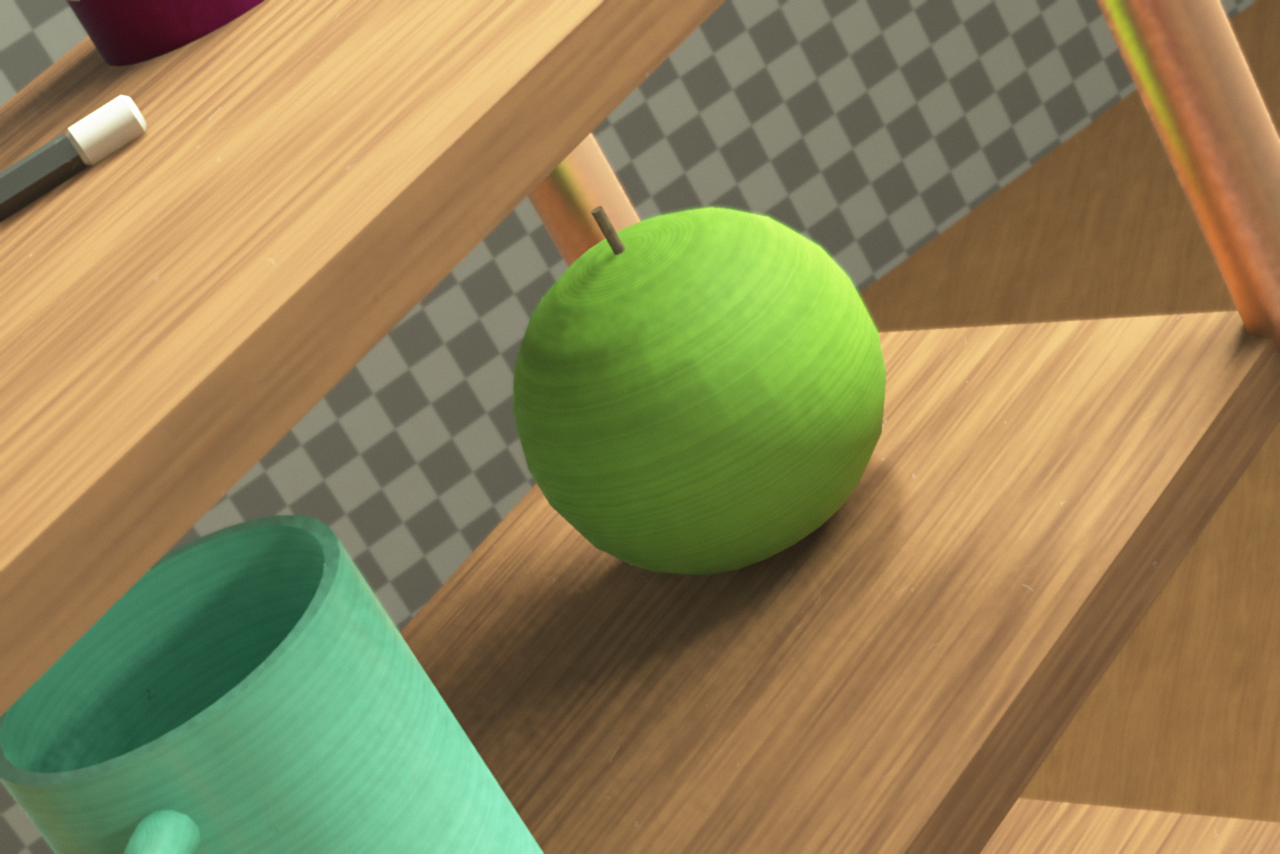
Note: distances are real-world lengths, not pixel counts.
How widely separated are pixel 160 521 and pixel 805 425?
196 millimetres

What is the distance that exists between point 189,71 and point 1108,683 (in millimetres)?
2528

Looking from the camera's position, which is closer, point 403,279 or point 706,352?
point 403,279

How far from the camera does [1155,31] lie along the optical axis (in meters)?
0.516

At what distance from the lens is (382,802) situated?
1.531 ft

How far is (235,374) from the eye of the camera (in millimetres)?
373

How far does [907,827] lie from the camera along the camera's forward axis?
472mm

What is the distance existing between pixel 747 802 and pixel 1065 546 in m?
0.078

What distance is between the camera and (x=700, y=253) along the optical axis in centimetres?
54.2

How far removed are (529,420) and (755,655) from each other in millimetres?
65

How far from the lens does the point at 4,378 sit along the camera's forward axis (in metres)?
0.411

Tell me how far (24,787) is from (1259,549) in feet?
8.761

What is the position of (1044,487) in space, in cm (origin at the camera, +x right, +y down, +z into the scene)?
(7.9, 1.2, 54.2)

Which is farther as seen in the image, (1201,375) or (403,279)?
(1201,375)

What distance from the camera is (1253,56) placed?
4041mm

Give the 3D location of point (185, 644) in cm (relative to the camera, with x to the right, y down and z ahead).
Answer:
(-8.4, 4.0, 51.4)

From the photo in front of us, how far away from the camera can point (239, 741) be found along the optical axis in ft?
1.477

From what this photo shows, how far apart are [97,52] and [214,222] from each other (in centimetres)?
14.3

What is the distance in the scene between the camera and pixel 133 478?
36.2cm

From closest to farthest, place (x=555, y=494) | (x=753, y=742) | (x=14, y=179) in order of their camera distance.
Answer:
(x=14, y=179) < (x=753, y=742) < (x=555, y=494)

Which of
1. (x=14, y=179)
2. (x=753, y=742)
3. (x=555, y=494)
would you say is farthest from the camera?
(x=555, y=494)

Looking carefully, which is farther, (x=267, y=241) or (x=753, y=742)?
(x=753, y=742)

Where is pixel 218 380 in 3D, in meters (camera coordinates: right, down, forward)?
(-0.057, -0.006, 0.371)
